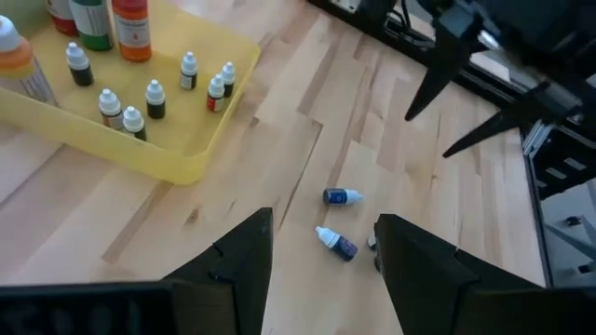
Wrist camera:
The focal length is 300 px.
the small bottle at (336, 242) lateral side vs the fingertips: right
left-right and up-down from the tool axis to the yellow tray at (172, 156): left: 0.120 m / down: 0.022 m
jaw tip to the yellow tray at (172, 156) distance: 0.193 m
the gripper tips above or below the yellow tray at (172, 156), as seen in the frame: below
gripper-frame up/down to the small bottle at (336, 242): down: 0.124 m
